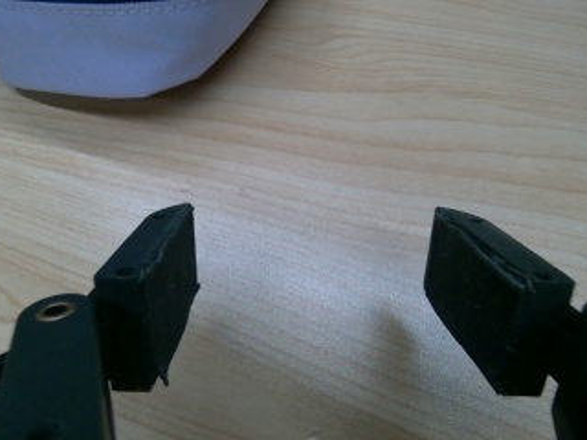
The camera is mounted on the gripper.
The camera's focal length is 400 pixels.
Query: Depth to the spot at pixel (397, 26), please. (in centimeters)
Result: 19 cm
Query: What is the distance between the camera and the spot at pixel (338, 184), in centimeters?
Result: 14 cm
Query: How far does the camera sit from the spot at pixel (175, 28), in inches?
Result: 5 in
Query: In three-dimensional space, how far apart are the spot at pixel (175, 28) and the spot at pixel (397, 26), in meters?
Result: 0.12 m
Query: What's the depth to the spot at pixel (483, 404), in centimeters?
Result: 11 cm
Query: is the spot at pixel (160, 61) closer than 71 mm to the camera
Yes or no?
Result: no
